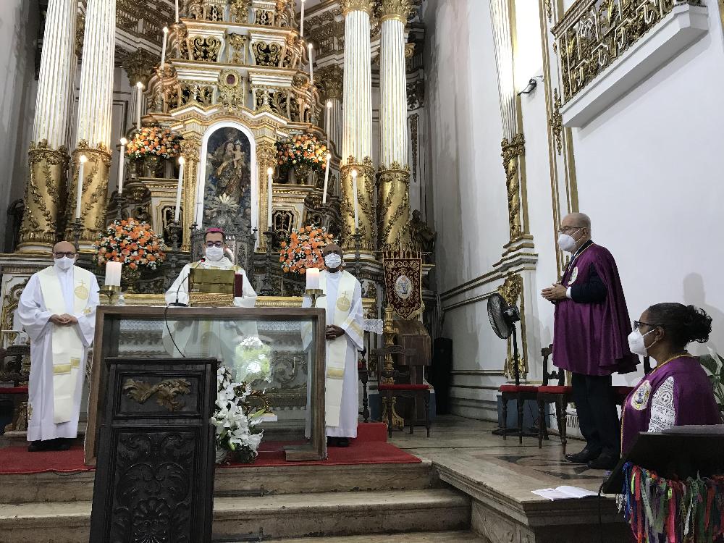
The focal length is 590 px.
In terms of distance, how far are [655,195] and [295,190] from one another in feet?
18.7

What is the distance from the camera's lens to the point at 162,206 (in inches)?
349

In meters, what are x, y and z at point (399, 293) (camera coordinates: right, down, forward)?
(0.52, 0.31, 8.38)

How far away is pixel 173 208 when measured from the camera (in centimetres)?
890

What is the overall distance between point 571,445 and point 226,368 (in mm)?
3191

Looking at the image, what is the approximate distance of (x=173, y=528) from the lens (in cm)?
250

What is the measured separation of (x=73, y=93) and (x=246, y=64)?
2.94 m

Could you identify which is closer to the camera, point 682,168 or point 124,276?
point 682,168

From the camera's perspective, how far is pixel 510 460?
14.0ft

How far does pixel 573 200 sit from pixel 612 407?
2.87m

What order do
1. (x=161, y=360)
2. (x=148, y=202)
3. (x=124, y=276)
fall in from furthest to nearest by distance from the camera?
(x=148, y=202) → (x=124, y=276) → (x=161, y=360)

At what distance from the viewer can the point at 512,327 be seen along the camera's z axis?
6.52 metres

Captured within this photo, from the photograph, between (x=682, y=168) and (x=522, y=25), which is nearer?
(x=682, y=168)

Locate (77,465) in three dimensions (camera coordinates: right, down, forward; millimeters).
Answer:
(-1881, 1279, 3928)

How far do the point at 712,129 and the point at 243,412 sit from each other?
12.7ft

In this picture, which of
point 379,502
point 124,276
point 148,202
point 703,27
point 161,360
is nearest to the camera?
point 161,360

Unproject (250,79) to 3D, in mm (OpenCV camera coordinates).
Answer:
(-1797, -3107, 9617)

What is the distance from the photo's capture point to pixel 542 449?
502 cm

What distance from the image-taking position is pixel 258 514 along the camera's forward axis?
11.2 ft

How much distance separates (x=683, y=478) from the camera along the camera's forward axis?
2.29 meters

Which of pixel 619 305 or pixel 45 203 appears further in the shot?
pixel 45 203

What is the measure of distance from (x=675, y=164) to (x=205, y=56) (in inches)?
303

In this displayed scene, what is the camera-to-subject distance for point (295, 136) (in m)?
9.44
